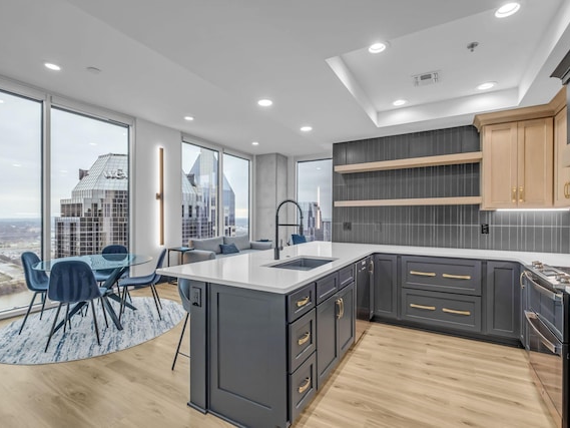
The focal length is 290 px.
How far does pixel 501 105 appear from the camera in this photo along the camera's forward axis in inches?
124

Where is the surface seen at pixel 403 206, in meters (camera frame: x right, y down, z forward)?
(1.60, -0.10, 4.00)

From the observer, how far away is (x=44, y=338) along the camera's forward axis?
2.96 m

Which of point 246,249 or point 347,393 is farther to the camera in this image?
point 246,249

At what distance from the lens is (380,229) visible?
4.17 metres

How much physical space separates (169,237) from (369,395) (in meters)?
4.54

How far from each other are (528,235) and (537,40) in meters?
2.06

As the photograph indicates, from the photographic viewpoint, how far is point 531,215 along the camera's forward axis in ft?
10.9

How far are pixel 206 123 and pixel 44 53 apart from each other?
2499 millimetres

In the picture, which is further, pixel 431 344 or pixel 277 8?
pixel 431 344

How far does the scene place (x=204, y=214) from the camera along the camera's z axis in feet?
21.4

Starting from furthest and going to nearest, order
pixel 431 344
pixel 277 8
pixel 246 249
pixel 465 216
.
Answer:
1. pixel 246 249
2. pixel 465 216
3. pixel 431 344
4. pixel 277 8

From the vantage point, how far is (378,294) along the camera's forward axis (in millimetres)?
3460

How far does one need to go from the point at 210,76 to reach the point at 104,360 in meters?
2.59

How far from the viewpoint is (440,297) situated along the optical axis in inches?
125

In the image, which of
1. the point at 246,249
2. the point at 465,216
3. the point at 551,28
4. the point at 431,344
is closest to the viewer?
the point at 551,28

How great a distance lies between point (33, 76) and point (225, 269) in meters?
3.41

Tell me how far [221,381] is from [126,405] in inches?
27.7

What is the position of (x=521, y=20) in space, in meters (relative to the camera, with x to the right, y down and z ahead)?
(1.63, -1.34, 2.05)

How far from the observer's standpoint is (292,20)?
176 centimetres

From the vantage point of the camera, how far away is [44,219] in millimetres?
3861

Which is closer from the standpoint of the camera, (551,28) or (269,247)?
(551,28)

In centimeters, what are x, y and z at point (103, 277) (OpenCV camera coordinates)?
(-220, 76, 356)
